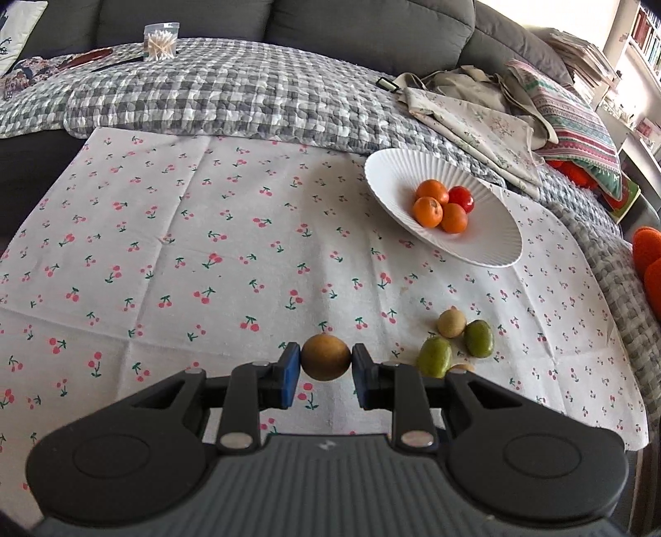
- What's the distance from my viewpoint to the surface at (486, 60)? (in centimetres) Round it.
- The camera is 72 cm from the surface at (486, 60).
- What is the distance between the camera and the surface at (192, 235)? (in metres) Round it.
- Roughly 0.26 m from the viewpoint.
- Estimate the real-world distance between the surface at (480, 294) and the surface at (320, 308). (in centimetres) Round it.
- Looks like 18 cm.
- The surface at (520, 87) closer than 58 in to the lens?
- yes
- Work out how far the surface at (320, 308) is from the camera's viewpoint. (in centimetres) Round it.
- Roughly 25 cm from the viewpoint.
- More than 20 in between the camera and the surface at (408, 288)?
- no
